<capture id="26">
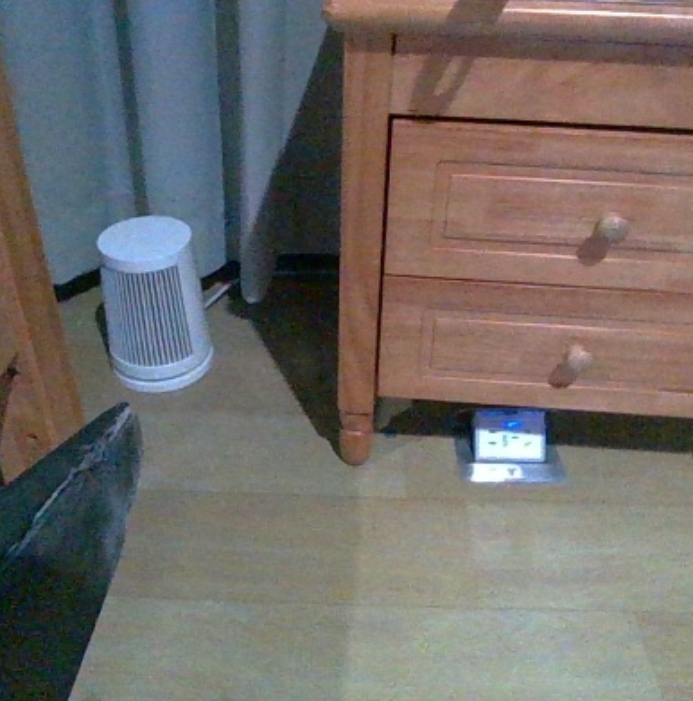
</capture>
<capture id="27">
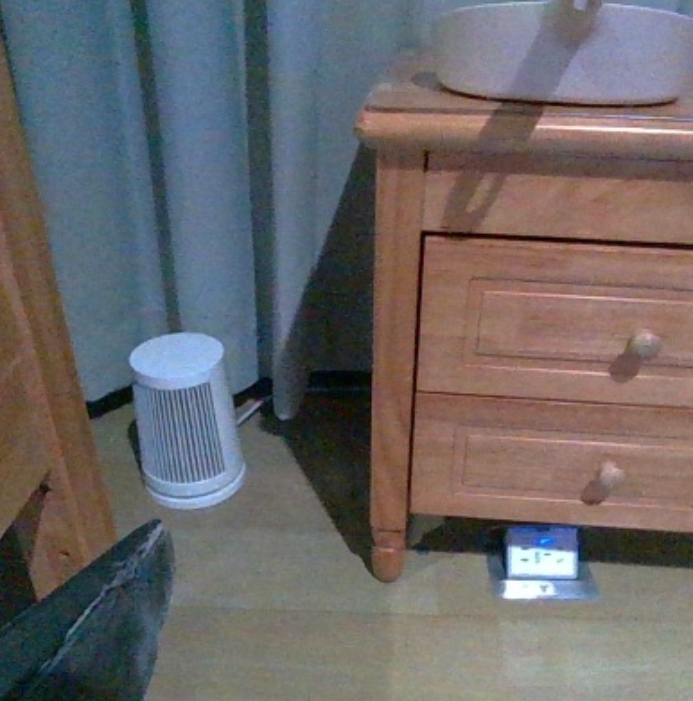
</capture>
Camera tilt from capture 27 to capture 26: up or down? down
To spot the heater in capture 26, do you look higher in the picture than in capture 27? yes
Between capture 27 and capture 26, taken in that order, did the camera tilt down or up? down
